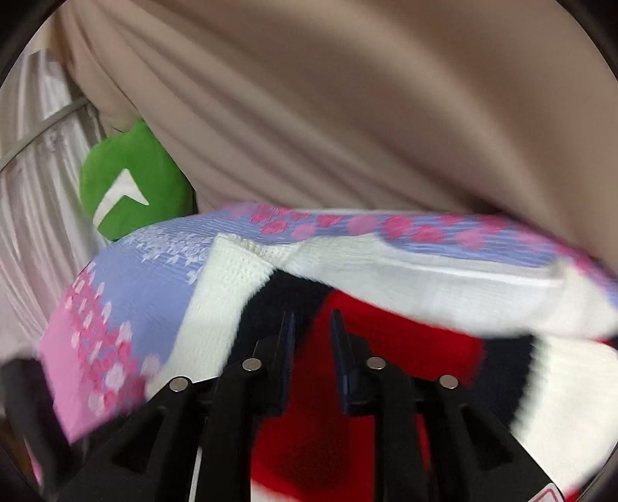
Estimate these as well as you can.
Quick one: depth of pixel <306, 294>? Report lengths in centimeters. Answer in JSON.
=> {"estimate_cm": 15.6}
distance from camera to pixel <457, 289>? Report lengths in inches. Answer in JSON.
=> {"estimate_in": 5.8}
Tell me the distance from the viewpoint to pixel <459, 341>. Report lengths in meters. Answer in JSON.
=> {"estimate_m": 0.125}
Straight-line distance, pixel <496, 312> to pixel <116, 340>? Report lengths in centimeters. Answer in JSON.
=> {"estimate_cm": 40.4}
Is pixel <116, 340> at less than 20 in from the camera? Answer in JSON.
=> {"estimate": true}
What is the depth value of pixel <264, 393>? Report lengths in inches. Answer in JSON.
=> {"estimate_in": 2.8}
